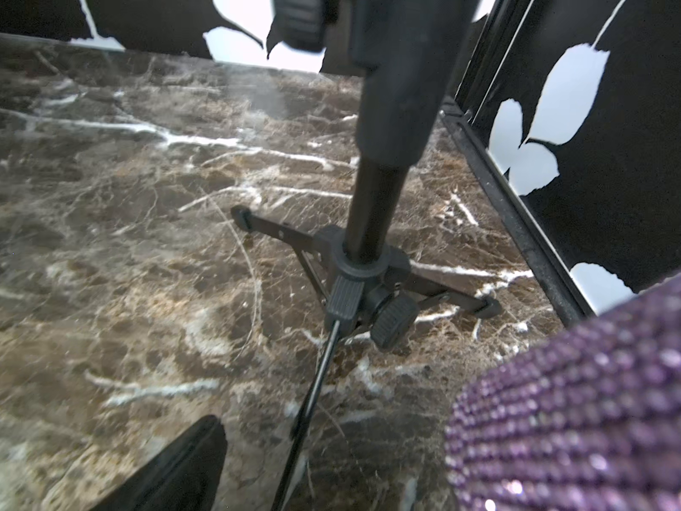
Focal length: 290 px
depth from camera for pixel 342,105
Use mm. Just the number.
330
Give me the depth of pixel 115,454. Use mm. Just the number.
128
Which sits closer to the camera, pixel 514,286 or pixel 382,414, in this frame?
pixel 382,414
How long would a straight line from pixel 382,414 to pixel 125,157 be (mm)? Just the number.
253
Depth-wise, pixel 475,68 or pixel 234,331: which comes first?
pixel 234,331
Based on this photo, what's the distance between pixel 115,454 and pixel 234,331 (mm)? Just the number.
66
